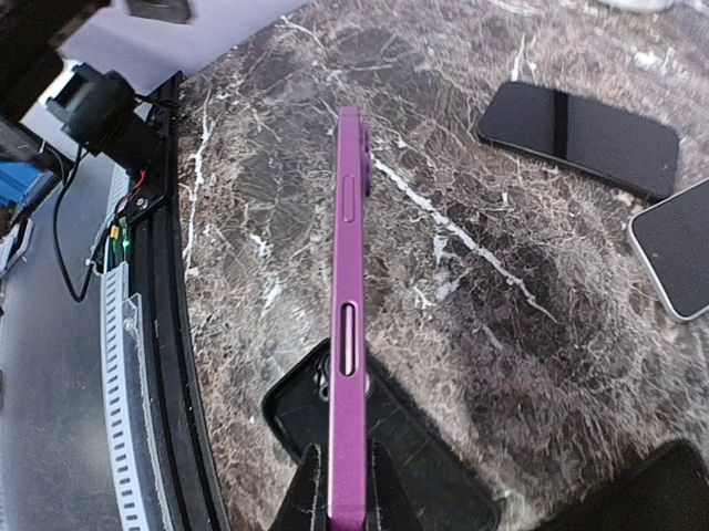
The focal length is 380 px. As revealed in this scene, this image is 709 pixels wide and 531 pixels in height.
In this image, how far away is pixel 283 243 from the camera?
289 millimetres

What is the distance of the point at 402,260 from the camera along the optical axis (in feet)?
0.799

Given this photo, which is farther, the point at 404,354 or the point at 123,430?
the point at 123,430

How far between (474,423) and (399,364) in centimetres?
5.6

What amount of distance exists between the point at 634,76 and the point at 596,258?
179 mm

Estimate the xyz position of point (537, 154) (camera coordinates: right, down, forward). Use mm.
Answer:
(131, -76, 227)

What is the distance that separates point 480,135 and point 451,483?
228 millimetres

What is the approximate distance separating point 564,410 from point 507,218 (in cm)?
12.2

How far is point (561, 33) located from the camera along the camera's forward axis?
268 millimetres

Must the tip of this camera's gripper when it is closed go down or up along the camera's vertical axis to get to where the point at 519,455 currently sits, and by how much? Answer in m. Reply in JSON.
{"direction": "down", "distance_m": 0.048}

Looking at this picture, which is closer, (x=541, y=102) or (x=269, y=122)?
(x=541, y=102)

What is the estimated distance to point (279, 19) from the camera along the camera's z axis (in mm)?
477

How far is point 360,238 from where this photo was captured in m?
0.096

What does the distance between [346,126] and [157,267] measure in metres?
0.289

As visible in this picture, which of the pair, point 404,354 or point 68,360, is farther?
point 68,360

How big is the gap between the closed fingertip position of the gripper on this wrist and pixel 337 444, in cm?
3.1

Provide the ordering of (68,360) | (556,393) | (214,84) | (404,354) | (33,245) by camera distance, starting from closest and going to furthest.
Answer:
(556,393)
(404,354)
(68,360)
(214,84)
(33,245)

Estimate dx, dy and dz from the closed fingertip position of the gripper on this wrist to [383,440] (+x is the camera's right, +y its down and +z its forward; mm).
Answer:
(22, 47, 105)

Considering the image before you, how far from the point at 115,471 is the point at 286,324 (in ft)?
0.715

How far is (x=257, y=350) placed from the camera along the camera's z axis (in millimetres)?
259

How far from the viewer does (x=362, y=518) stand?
2.41 inches

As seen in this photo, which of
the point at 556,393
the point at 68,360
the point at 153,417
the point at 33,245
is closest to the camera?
the point at 556,393

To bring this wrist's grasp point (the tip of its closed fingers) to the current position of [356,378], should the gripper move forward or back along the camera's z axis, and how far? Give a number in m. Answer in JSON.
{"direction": "back", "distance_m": 0.018}

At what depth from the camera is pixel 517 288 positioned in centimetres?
20.6

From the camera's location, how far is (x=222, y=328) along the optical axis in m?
0.279

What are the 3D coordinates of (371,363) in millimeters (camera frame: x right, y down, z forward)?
(17, 58, 224)

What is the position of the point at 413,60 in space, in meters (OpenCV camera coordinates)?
(0.066, -0.196, 0.321)
